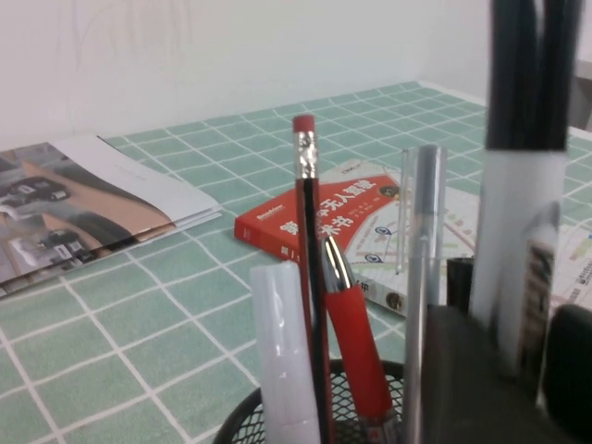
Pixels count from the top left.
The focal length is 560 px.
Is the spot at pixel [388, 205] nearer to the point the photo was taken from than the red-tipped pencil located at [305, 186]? No
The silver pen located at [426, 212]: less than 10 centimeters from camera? No
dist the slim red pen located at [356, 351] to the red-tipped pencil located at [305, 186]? 5.2 centimeters
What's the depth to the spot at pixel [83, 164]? 53.4 centimeters
